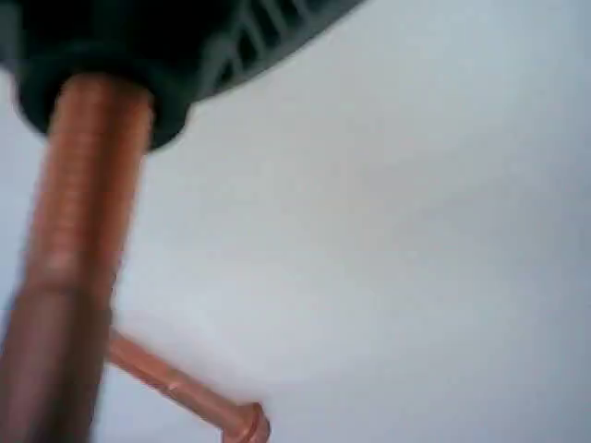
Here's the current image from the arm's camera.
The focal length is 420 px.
Relative to the camera, point <151, 410> sits at a depth of 19.1cm.
Relative to the camera, point <89, 101> sits at a depth of 5.9cm.
Relative to the camera, the fitted sleeve at <138, 46> sits at a depth of 5.8cm.
Relative to the camera, point <128, 384> sits at a depth of 19.8cm.
Relative to the camera, point <112, 52> sits at a depth of 5.7cm.
